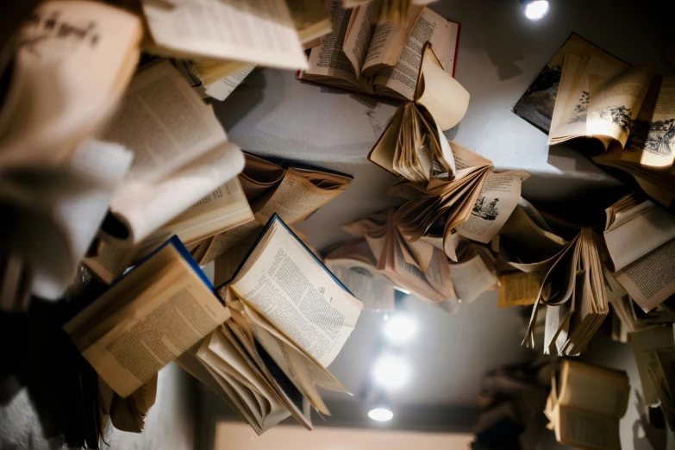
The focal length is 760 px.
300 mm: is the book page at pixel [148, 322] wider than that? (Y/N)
N

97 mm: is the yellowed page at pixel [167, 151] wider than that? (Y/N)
Y

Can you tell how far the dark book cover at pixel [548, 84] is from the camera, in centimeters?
115.8 cm

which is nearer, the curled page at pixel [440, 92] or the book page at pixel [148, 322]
the book page

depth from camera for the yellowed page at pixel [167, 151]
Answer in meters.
0.783 m

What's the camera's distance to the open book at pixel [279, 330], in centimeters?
98.1 cm

